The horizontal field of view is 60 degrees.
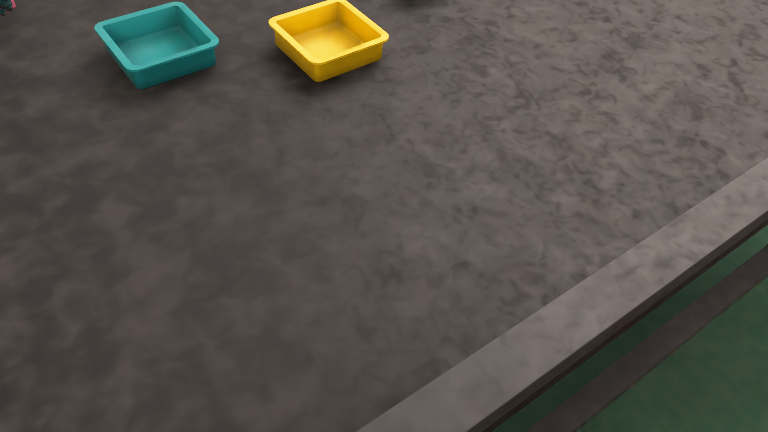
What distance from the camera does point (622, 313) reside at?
846mm

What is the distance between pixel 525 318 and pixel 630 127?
51.0 centimetres

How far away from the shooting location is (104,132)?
1.070 meters

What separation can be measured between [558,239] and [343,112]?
422 mm

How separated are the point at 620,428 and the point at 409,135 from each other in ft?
3.463

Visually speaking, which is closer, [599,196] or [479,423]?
[479,423]

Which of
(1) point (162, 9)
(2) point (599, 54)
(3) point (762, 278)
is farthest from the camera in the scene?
(3) point (762, 278)

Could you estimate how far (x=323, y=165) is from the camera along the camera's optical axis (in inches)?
41.43

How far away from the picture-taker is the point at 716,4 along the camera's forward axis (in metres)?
1.493

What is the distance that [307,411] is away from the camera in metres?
0.771

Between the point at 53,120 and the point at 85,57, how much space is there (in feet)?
0.583

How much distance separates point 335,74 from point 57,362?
2.189 feet

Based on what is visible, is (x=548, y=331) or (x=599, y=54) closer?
(x=548, y=331)

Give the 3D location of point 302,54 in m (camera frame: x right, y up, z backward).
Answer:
(-0.142, 0.282, -1.167)

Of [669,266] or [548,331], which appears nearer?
[548,331]

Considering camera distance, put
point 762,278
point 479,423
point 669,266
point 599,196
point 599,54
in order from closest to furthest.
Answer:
point 479,423 → point 669,266 → point 599,196 → point 599,54 → point 762,278

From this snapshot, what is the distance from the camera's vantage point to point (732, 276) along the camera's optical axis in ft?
5.852

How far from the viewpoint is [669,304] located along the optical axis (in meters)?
1.983

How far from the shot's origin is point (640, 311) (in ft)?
2.904

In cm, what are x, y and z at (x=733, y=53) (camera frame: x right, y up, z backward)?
(71.0, 33.0, -135.8)

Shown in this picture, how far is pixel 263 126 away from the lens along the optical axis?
1.106m

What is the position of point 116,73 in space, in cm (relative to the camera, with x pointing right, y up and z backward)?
(-47.1, 25.1, -117.7)

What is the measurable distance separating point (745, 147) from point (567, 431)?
2.279ft
